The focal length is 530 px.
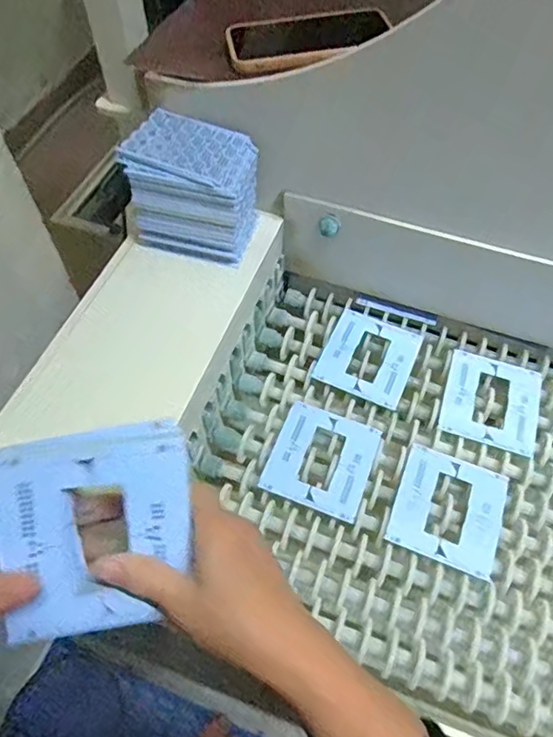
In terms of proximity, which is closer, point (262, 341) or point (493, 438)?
point (493, 438)

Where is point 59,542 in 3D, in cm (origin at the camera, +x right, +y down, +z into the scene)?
(-12.1, 9.7, 29.6)

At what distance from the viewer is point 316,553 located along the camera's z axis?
532mm

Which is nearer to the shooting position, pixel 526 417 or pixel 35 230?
pixel 526 417

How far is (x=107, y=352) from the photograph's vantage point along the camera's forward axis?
1.834 ft

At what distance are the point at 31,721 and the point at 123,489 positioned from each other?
29.1 centimetres

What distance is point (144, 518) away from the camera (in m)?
0.30

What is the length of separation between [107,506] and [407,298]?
459 mm

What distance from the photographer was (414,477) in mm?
545

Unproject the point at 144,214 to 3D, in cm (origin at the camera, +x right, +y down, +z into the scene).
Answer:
(-13.2, -15.5, 53.4)

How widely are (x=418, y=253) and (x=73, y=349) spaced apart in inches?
16.00

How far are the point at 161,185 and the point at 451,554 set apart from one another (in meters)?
0.45

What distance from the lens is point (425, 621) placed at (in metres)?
0.48

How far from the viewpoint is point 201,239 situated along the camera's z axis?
0.55 metres

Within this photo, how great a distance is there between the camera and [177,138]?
0.52 m

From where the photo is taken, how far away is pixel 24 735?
434mm

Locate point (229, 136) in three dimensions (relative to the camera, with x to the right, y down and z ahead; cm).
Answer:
(-4.6, -22.8, 52.4)

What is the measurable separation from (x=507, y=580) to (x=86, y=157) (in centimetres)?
120.3

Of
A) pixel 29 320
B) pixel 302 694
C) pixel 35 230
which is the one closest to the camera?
pixel 302 694

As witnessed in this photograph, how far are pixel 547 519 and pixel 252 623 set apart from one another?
1.240 ft

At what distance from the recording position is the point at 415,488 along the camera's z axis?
21.20 inches

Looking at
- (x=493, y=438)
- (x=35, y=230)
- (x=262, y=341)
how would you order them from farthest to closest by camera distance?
(x=35, y=230), (x=262, y=341), (x=493, y=438)
